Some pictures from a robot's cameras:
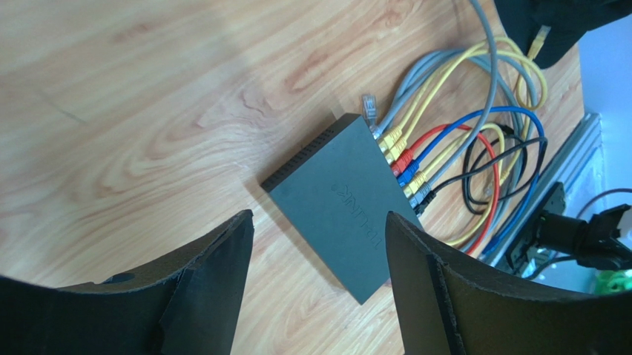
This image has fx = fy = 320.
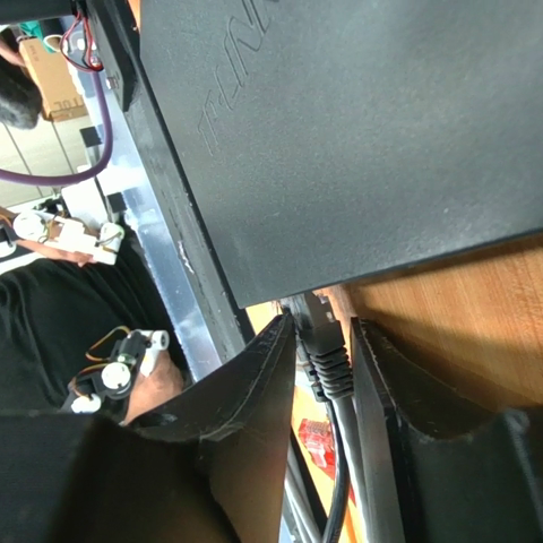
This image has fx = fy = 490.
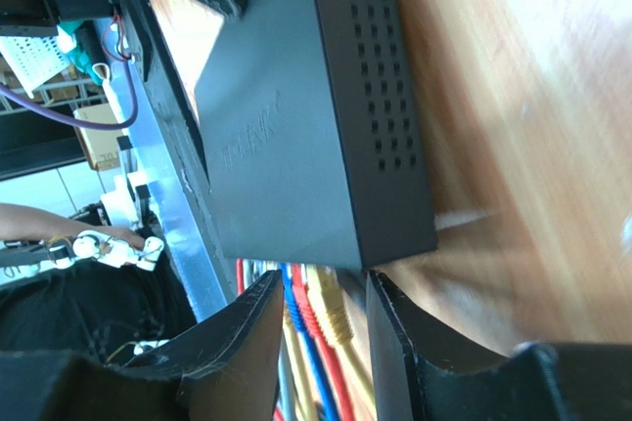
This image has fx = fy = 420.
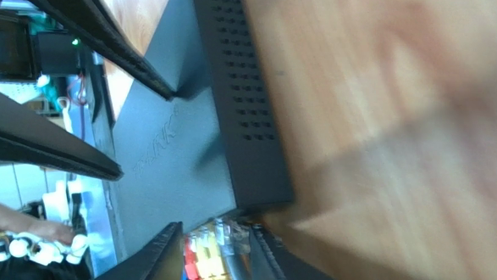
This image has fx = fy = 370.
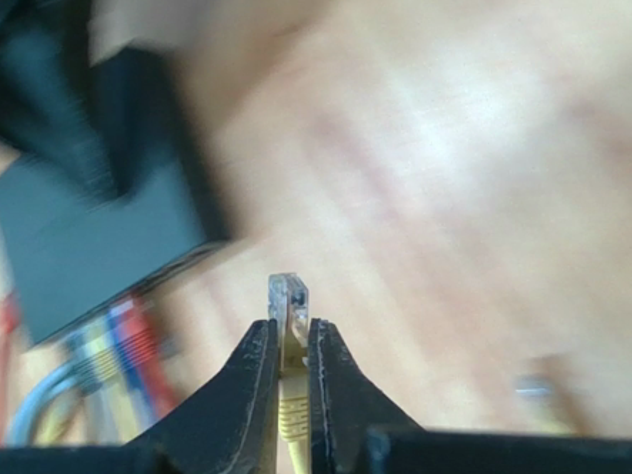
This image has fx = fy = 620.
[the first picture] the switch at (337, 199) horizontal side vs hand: Right
